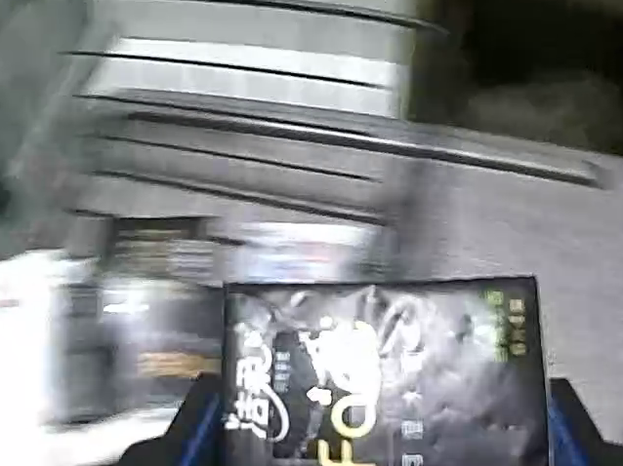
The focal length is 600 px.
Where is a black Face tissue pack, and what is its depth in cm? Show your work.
Pixel: (386, 406)
Endpoints: (225, 408), (546, 398)
Size in the image = √((546 - 225)² + (408 - 398)²) = 321 px
Actual size ≈ 6.0 cm
Depth = focal length · actual size / size in the image = 600 · 6.0 / 321 = 11.2 cm
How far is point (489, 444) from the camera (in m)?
0.104
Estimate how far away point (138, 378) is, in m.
0.208
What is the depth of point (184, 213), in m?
0.306
